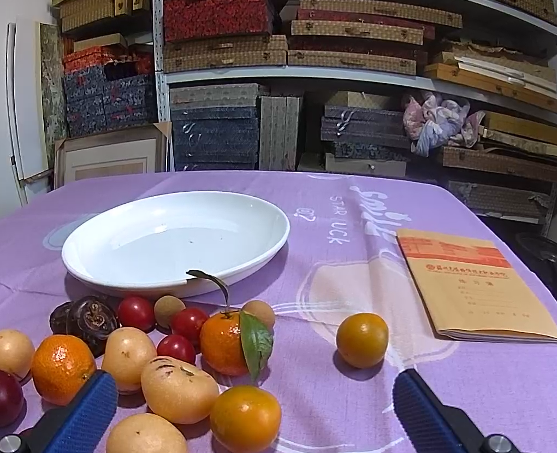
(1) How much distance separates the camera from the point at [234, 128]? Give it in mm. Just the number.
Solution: 1415
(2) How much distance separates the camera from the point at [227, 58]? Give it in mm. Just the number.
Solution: 1267
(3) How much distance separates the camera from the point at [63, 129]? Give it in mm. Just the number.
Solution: 1492
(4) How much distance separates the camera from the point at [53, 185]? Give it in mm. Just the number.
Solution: 1480
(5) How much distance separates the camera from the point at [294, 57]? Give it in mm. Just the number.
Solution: 1250
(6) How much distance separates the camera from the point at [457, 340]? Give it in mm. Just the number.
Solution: 242
